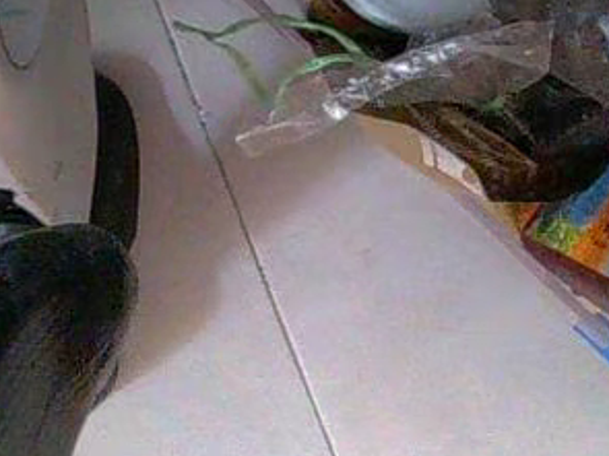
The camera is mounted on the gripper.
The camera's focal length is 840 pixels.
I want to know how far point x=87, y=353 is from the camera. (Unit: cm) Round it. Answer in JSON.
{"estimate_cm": 9}
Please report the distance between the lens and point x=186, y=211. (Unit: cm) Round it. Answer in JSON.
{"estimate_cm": 54}
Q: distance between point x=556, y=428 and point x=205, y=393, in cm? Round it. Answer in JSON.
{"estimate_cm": 23}
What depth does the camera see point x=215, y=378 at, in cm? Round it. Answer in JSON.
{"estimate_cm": 54}
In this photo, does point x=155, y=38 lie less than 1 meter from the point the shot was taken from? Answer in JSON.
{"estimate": true}
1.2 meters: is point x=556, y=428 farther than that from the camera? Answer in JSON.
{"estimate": false}
